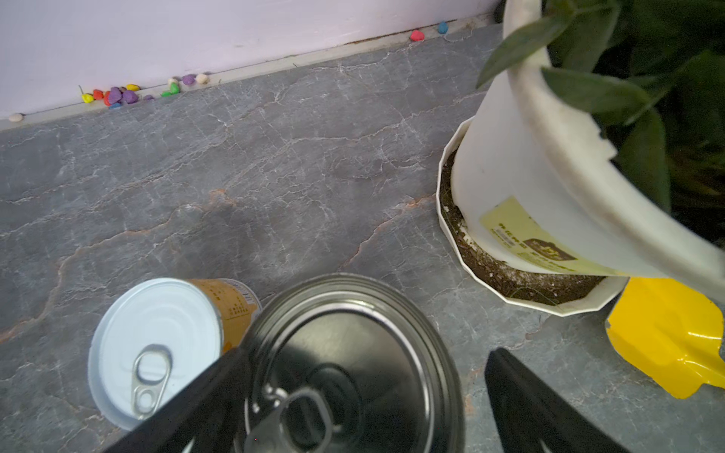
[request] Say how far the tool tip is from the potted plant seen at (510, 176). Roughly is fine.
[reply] Approximately 0.10 meters
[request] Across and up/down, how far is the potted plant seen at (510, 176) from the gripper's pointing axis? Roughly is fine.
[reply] Right by 0.07 meters, then up by 0.05 meters
